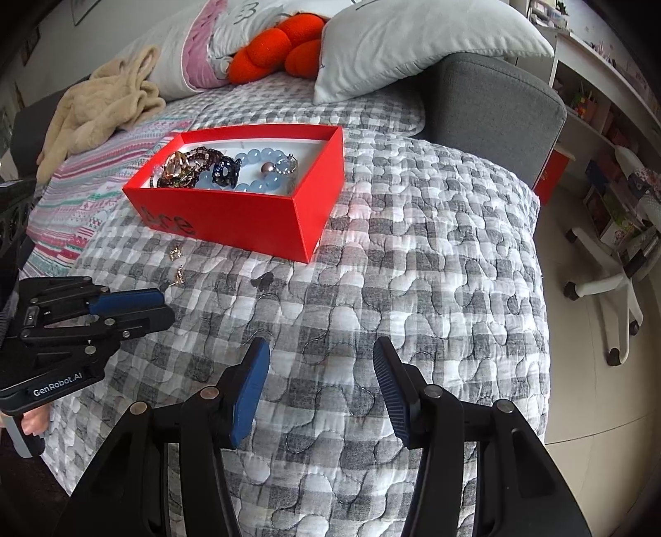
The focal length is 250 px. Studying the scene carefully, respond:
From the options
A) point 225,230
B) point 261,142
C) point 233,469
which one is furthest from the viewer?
point 261,142

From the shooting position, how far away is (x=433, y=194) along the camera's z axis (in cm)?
20.6

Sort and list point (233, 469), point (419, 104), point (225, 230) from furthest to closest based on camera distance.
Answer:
point (419, 104), point (225, 230), point (233, 469)

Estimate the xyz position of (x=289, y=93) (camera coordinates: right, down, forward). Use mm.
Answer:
(-72, -398, 436)

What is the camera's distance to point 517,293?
15.2cm

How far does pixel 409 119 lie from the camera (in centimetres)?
32.8

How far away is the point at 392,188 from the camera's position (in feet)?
0.703

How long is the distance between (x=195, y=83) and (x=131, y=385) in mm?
928

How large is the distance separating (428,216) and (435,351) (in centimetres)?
11.4

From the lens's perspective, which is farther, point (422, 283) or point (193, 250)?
point (193, 250)

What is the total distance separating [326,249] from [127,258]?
0.641ft

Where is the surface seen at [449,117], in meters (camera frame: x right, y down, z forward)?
(0.170, -0.217, 0.260)

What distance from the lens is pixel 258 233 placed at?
16.2 cm

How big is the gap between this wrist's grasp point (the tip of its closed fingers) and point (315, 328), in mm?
22

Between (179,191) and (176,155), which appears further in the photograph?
(176,155)

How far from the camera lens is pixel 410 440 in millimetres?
64

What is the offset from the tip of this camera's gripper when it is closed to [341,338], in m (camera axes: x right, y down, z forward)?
(0.010, -0.002, 0.016)

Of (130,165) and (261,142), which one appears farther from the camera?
(130,165)

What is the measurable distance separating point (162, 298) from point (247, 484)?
13.7 cm

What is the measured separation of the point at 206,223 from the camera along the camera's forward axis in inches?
6.79

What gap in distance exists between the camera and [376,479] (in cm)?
9.8

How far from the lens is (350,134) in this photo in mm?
277

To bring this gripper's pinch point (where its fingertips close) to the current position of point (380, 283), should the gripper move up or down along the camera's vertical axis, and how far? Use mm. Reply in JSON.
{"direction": "up", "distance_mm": 33}

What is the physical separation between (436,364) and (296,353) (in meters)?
0.082

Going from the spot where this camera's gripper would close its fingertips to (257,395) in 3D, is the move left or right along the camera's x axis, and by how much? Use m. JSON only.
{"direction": "left", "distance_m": 0.026}

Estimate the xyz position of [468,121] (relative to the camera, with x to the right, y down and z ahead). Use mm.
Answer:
(194, -210, 249)

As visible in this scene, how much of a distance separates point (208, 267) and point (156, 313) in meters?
0.056
